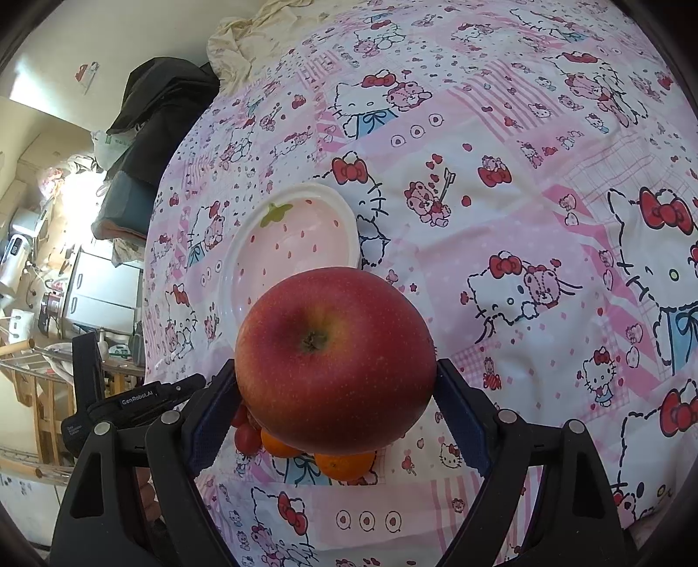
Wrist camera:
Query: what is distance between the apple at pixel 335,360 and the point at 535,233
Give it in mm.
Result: 162 mm
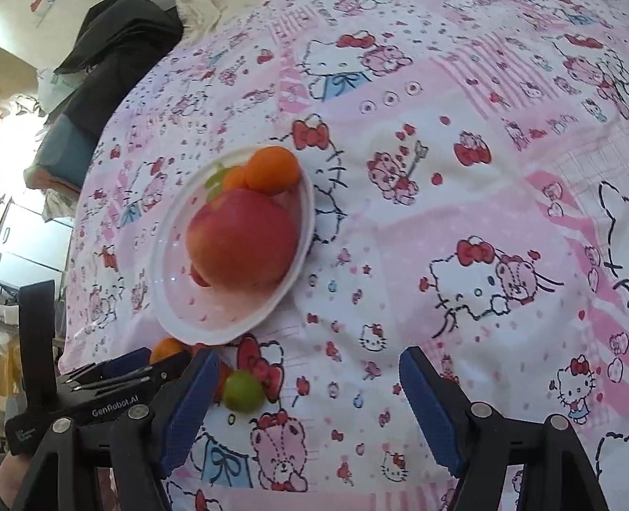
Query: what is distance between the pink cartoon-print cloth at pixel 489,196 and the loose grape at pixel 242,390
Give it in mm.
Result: 210 mm
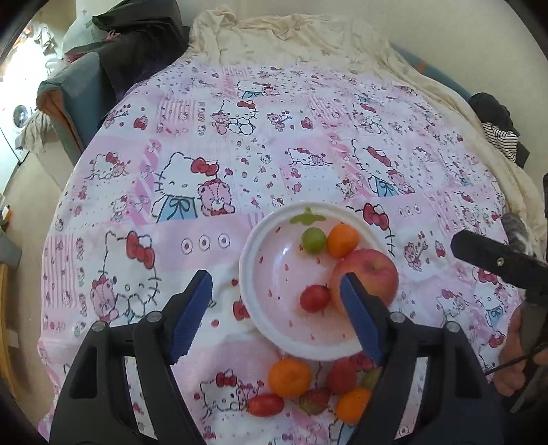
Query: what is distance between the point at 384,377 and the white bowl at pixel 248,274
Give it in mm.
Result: 188 mm
